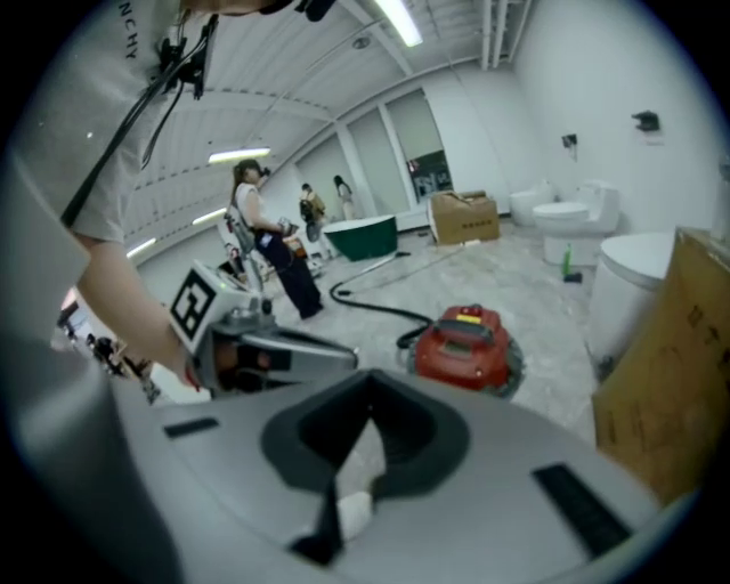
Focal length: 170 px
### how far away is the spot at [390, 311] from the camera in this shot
124.1 centimetres

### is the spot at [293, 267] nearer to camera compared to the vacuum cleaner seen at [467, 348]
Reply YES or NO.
NO

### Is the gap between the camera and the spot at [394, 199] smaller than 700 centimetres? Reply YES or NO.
YES

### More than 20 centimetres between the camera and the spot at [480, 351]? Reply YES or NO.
YES

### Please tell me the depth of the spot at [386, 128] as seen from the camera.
254.9 centimetres

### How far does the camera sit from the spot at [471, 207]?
171.3 centimetres

